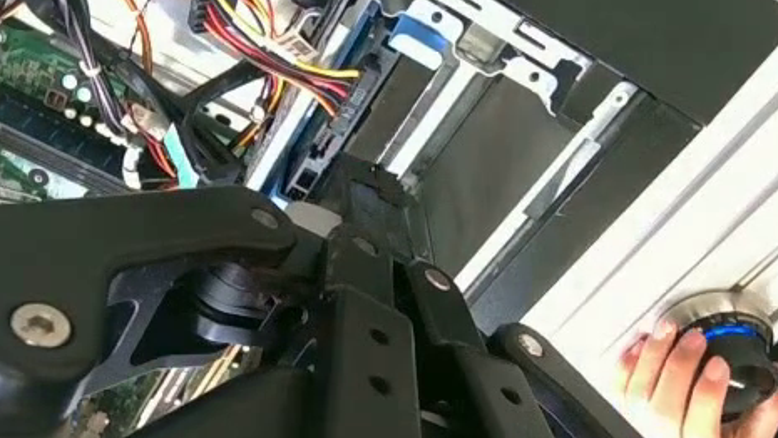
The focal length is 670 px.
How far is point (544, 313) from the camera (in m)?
0.457
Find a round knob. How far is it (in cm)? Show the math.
Position in the image: (737, 346)
Edges: (704, 291), (766, 398)
Size in the image = √((766 − 704)² + (398 − 291)²) = 124 px
Real size ≈ 7.5 cm
Depth = focal length × real size ÷ size in the image = 670 × 7.5 ÷ 124 = 40.5 cm
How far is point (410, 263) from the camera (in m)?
0.132
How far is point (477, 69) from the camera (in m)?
0.205
